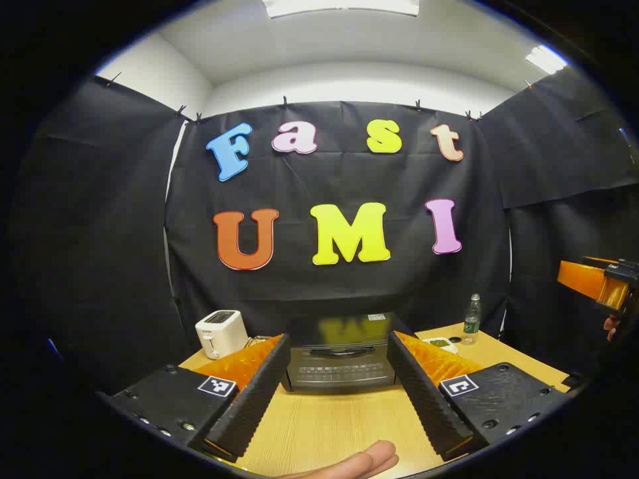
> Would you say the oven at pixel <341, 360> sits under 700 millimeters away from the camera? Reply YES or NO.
YES
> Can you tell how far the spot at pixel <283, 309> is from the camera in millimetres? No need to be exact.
about 921 millimeters
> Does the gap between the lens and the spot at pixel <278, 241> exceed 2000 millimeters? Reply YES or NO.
NO
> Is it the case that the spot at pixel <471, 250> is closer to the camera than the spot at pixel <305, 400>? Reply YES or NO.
NO
